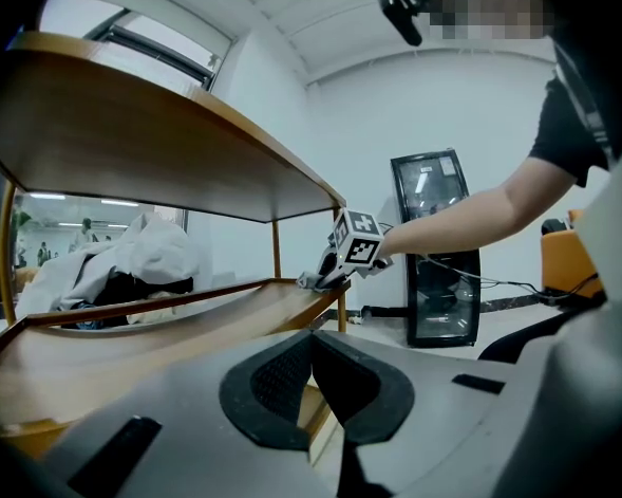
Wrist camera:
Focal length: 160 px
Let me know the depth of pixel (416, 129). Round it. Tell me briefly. Depth: 101cm.
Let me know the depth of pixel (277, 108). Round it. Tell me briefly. Depth: 89cm.
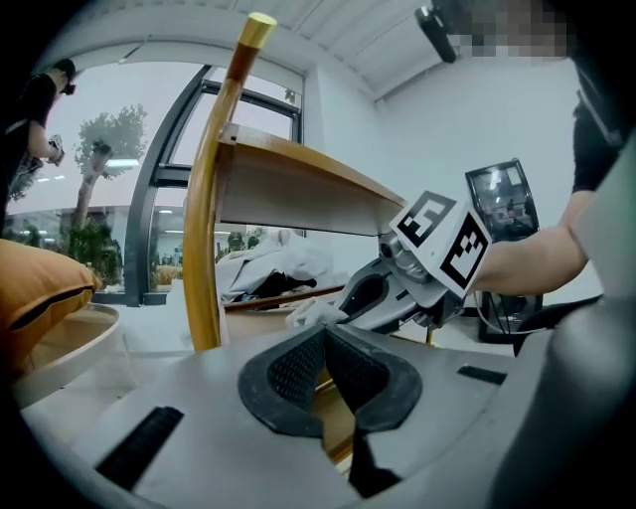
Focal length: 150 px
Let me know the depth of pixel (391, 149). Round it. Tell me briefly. Depth: 136cm.
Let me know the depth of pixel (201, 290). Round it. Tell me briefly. Depth: 9cm.
